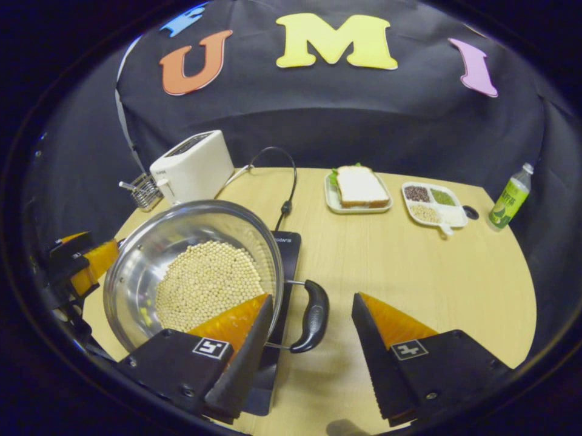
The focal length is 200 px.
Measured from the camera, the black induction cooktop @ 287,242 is 30.0 cm away.
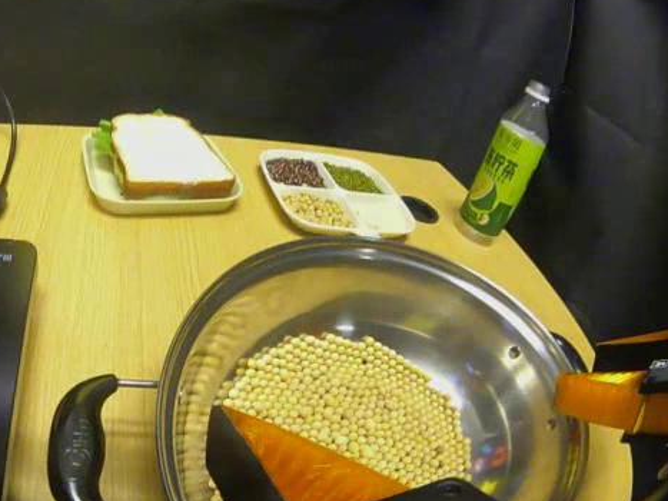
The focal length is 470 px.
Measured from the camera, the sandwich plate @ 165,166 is 37.5 cm away.
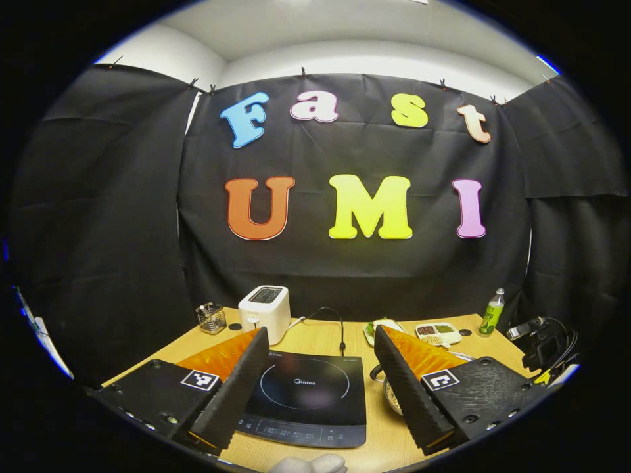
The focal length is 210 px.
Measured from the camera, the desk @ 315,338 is 62.2 cm away.
